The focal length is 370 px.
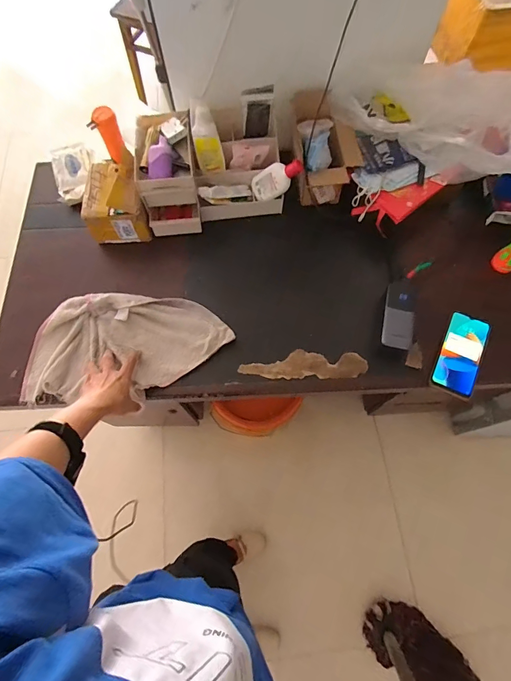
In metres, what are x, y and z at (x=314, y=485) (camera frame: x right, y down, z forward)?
(0.216, 0.529, 1.345)

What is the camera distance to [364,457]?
4.431 ft

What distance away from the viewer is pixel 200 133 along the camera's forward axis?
71.9 centimetres

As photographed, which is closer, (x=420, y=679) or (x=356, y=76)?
(x=356, y=76)

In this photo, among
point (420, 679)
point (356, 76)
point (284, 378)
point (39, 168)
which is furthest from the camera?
point (420, 679)

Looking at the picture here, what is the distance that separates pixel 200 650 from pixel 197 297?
694 mm

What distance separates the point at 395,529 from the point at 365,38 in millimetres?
1342

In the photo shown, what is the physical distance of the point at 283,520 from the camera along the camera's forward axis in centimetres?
128.4

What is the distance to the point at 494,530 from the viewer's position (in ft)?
3.785

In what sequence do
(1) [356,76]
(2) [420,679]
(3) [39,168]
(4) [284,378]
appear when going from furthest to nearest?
(2) [420,679] → (3) [39,168] → (1) [356,76] → (4) [284,378]

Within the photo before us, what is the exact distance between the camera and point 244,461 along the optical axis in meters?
1.387

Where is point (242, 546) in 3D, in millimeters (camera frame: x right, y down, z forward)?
(-43, 668, 1196)

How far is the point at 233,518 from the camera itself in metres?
1.291

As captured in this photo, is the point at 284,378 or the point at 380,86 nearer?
the point at 284,378

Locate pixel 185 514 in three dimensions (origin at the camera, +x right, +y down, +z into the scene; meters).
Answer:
(-0.237, 0.591, 1.255)

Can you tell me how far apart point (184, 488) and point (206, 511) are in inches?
4.36

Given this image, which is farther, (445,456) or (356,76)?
(445,456)

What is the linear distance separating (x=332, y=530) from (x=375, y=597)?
224 mm

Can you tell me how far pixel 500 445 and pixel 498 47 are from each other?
1181 mm

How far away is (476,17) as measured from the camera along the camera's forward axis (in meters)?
0.895

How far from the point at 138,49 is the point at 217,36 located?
57.37 inches

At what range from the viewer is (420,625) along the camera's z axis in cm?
108.9

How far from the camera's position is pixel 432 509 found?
1230 millimetres
